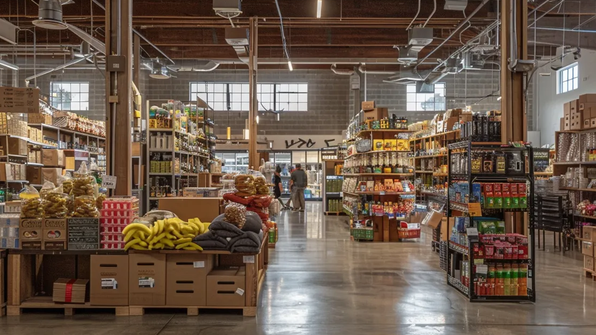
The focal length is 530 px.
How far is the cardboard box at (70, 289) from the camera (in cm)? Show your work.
Endpoints: (52, 291), (87, 291)
True size ≈ 32.3 cm
Size in the image = 87 − 52 = 35 px
Depth = focal length × true size / size in the image = 530 × 32.3 / 35 = 489.1 cm
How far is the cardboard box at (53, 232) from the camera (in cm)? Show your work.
Endpoints: (55, 218), (55, 249)
True size ≈ 28.8 cm
Size in the image = 249 − 218 = 31 px
Depth = focal length × true size / size in the image = 530 × 28.8 / 31 = 492.4 cm
